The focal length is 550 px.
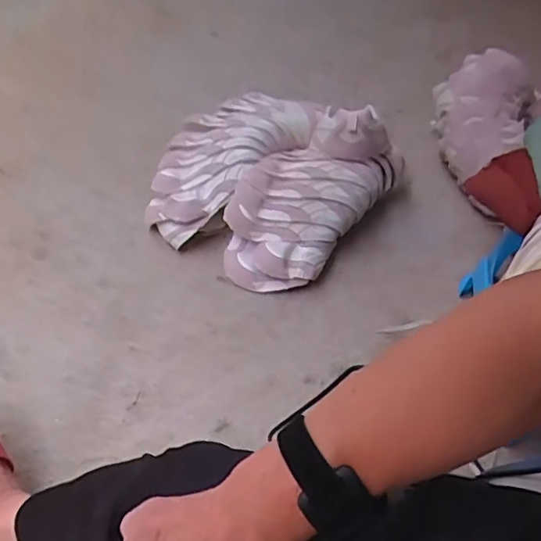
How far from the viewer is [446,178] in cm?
114.9

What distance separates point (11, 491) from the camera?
2.144ft

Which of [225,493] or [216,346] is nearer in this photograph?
[225,493]

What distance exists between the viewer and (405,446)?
297 mm

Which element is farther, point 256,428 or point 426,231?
point 426,231

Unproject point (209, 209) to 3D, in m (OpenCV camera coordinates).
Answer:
(-0.107, -0.106, 0.966)

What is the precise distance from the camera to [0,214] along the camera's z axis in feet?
3.480

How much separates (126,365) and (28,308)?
0.201 meters

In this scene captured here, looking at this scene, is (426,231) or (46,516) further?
(426,231)

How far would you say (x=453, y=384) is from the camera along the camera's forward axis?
28.7cm

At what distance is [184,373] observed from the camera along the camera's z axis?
0.851 metres

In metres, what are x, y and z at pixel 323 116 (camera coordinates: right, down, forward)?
(0.098, -0.285, 1.028)

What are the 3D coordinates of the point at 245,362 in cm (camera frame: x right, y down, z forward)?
(-3.8, 14.3, 86.4)

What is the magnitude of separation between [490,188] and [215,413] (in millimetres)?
510

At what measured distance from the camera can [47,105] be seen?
121.4 centimetres

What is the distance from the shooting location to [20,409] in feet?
2.696

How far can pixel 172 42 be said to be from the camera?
139.1cm

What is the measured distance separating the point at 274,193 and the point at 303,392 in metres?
0.342

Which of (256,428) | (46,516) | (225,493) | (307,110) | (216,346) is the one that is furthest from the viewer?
(307,110)

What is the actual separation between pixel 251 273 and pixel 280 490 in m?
0.649

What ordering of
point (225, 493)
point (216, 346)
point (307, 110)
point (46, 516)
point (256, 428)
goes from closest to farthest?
point (225, 493), point (46, 516), point (256, 428), point (216, 346), point (307, 110)

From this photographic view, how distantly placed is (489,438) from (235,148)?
81.9 cm

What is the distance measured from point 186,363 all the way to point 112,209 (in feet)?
1.249
